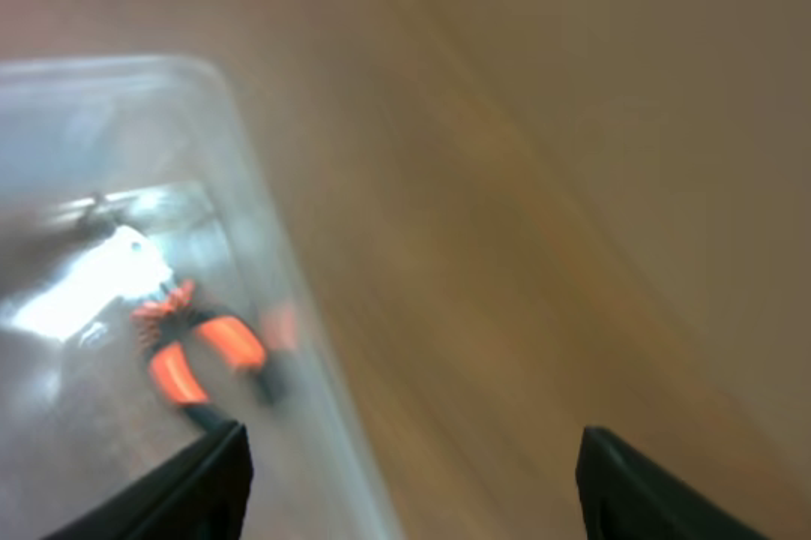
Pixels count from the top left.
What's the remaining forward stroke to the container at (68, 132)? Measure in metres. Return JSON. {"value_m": 0.268}
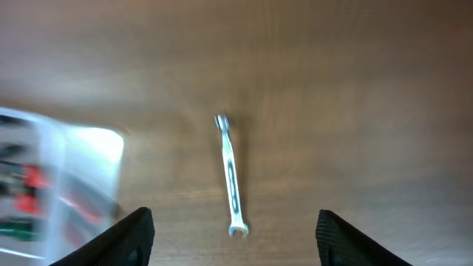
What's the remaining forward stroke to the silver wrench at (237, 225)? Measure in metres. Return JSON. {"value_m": 0.108}
